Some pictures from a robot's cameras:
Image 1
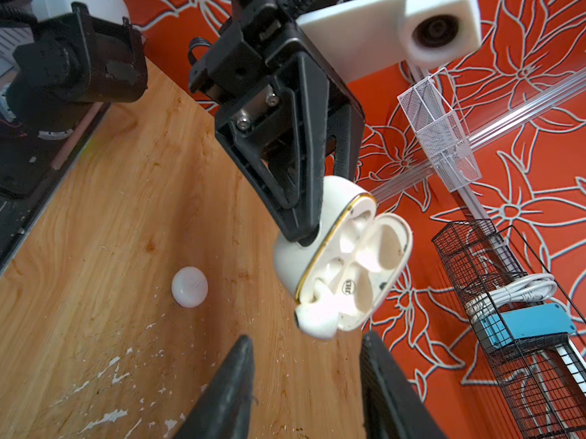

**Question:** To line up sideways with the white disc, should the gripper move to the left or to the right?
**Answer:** left

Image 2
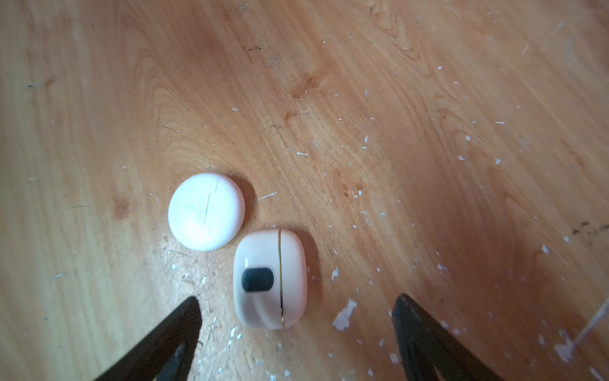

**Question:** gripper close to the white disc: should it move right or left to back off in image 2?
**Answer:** right

